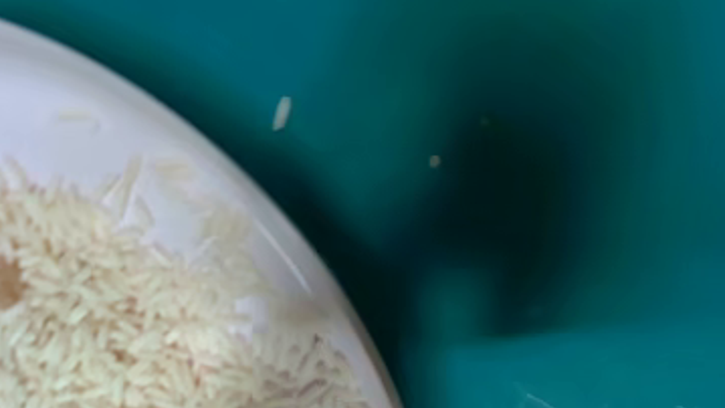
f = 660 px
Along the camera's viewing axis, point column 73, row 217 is 12.0cm out.
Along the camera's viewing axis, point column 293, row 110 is 11.5cm out.
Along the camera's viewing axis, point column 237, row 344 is 11.8cm out.
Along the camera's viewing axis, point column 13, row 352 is 12.7cm out.
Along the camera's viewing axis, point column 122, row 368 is 12.4cm out.
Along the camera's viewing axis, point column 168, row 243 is 11.6cm out.
